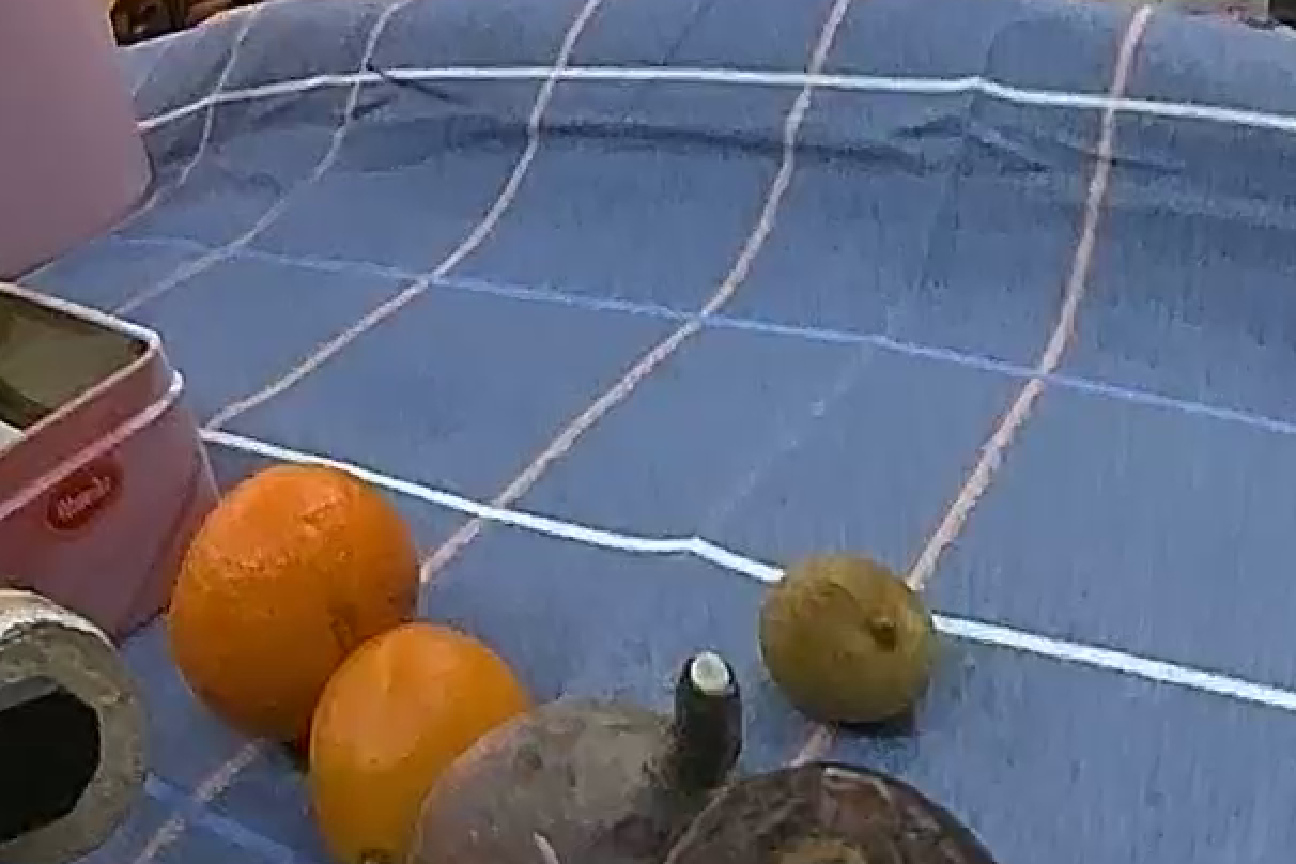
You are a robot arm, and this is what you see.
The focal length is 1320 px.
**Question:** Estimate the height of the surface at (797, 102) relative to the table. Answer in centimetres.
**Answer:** ~3.5 cm

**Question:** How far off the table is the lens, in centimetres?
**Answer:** ~14.9 cm

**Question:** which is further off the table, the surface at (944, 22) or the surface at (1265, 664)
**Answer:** the surface at (944, 22)

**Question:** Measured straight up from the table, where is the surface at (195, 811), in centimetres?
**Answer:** ~0.0 cm

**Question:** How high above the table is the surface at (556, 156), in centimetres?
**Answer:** ~1.8 cm

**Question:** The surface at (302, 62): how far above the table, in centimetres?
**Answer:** ~3.8 cm

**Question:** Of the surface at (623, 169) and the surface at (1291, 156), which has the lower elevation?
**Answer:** the surface at (623, 169)

